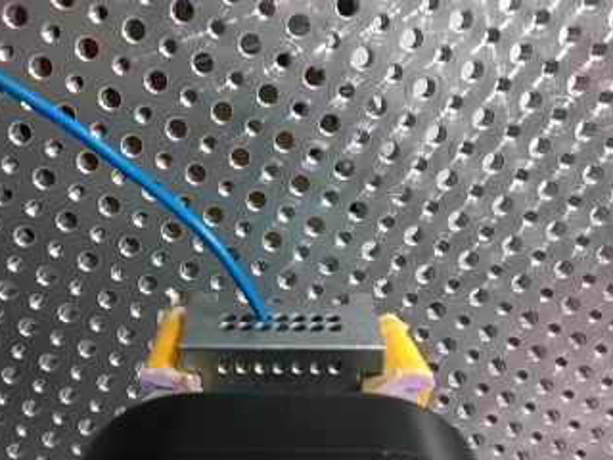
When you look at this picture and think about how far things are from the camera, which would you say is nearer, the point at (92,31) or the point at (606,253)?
point at (92,31)
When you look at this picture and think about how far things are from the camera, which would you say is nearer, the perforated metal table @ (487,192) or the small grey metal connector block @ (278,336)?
small grey metal connector block
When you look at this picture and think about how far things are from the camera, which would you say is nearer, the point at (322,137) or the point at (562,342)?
point at (322,137)
